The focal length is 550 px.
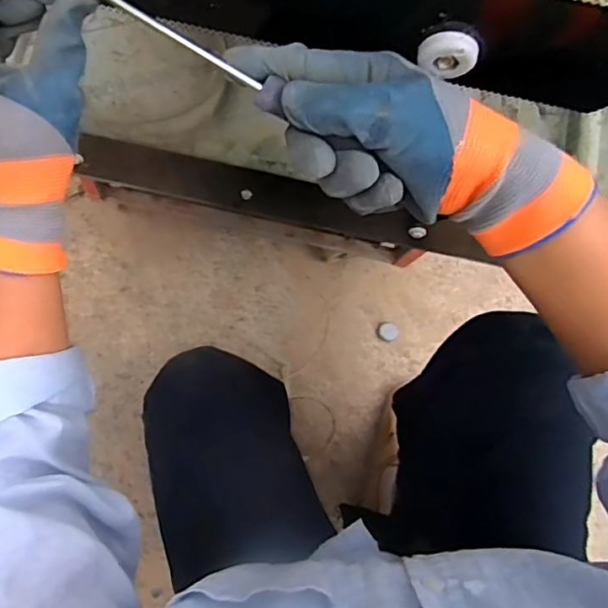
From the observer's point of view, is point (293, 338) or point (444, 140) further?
point (293, 338)

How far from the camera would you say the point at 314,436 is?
2.978 feet

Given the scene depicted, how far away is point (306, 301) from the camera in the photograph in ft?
3.04

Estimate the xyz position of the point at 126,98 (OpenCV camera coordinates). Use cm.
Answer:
(-17.5, -20.0, 51.3)

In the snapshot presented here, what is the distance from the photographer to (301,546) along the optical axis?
2.115 feet

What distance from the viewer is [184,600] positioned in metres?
0.29

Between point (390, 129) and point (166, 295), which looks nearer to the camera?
point (390, 129)

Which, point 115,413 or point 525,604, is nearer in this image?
point 525,604

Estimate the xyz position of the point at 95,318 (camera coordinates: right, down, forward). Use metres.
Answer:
(-0.354, 0.026, 0.875)

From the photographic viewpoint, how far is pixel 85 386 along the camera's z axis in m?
0.38

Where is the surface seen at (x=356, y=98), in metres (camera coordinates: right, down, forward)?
(0.024, -0.103, 0.281)

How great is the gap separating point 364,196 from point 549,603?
0.742 ft

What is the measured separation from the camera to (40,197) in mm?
316

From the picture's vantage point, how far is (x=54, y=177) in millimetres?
317

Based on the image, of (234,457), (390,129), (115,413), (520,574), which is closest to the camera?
(390,129)

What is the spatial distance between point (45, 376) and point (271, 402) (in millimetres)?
419

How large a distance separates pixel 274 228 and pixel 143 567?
0.58 meters

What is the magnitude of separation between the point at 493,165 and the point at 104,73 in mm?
401

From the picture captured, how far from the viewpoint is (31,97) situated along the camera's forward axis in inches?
11.32

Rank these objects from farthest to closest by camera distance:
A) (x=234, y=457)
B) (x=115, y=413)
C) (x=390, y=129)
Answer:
(x=115, y=413), (x=234, y=457), (x=390, y=129)

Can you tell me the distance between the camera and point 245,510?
0.66 metres

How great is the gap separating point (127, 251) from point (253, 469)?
44.4 cm

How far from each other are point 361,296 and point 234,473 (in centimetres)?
40.4
